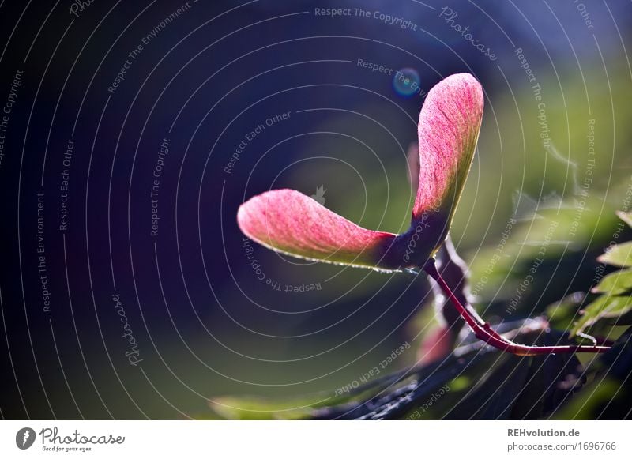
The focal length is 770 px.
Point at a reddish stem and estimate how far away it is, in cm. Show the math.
Pixel: (494, 336)
Endpoints: (423, 269), (603, 351)
Span in the image = sqrt((603 - 423)**2 + (351 - 269)**2) = 198 px
True span ~ 2.0 cm
Distance = focal length * true span / span in the image = 770 * 2.0 / 198 = 7.8 cm
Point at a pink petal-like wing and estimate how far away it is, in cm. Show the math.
Pixel: (310, 231)
Endpoints: (240, 208), (384, 253)
Span in the image = sqrt((384 - 240)**2 + (253 - 208)**2) = 151 px
True span ~ 1.4 cm
Distance = focal length * true span / span in the image = 770 * 1.4 / 151 = 7.1 cm
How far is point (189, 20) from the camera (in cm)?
9.3
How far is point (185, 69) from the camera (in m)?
0.093
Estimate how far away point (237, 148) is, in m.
0.093
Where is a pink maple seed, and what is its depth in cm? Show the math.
Pixel: (426, 222)
Endpoints: (246, 235), (461, 190)
Span in the image = sqrt((461 - 246)**2 + (235 - 190)**2) = 220 px
True span ~ 2.1 cm
Distance = focal length * true span / span in the image = 770 * 2.1 / 220 = 7.3 cm
